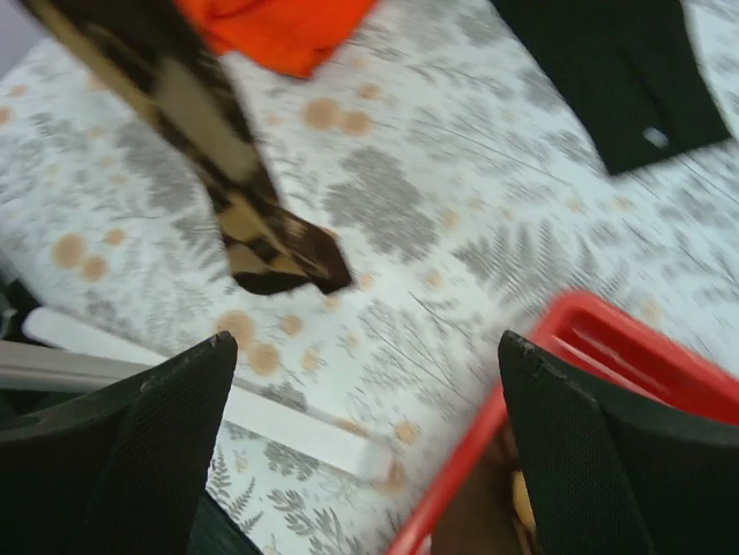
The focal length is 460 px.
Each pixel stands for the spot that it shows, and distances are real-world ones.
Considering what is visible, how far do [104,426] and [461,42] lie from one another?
1.629 feet

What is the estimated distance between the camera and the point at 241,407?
0.384 metres

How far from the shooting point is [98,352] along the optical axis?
16.43 inches

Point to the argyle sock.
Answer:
[221,174]

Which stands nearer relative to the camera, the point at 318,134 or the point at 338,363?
the point at 338,363

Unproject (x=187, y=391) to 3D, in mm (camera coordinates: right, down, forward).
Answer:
(-44, 26, 109)

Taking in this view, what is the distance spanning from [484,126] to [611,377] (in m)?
0.253

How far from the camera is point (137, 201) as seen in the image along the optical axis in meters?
0.480

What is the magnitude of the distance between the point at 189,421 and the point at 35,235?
507 mm

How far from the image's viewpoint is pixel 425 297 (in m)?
0.403

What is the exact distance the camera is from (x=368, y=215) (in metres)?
0.432

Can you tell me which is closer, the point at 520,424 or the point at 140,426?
the point at 140,426

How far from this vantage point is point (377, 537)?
1.180 feet

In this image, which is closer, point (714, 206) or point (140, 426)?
point (140, 426)

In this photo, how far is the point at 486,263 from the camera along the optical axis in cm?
40.2

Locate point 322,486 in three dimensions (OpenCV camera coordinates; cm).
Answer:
(-3.9, 16.9, 37.6)

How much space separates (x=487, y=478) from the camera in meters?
0.335
